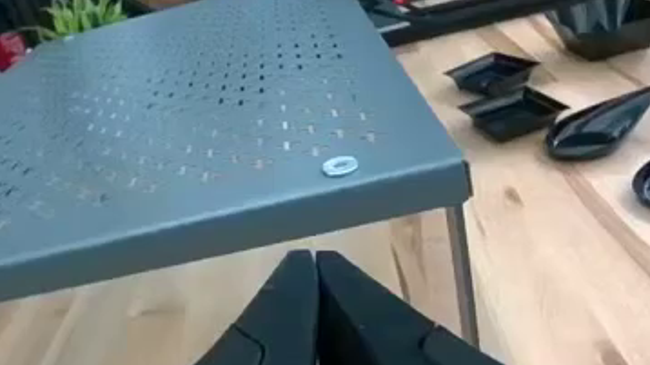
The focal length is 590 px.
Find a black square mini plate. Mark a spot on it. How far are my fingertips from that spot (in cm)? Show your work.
Where the fingertips would meet: at (325, 282), depth ≈ 10.9 cm
Black square mini plate: at (520, 111), depth ≈ 45.7 cm
Ahead = object depth - fingertip depth = 45.7 - 10.9 = 34.8 cm
Right of the fingertips ≈ 18.5 cm
Down from the fingertips ≈ -7.3 cm
Distance = sqrt(ahead^2 + right^2 + down^2) = sqrt(34.8^2 + 18.5^2 + (-7.3)^2) = 40.1 cm
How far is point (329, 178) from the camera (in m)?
0.15
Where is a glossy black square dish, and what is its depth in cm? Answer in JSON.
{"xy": [612, 24], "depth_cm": 53.7}
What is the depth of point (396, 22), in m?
0.71
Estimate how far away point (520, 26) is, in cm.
65.7
